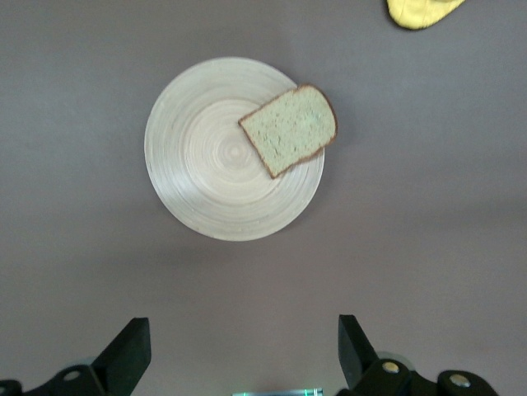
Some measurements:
plate position in the image: column 206, row 173
bread pixel: column 290, row 129
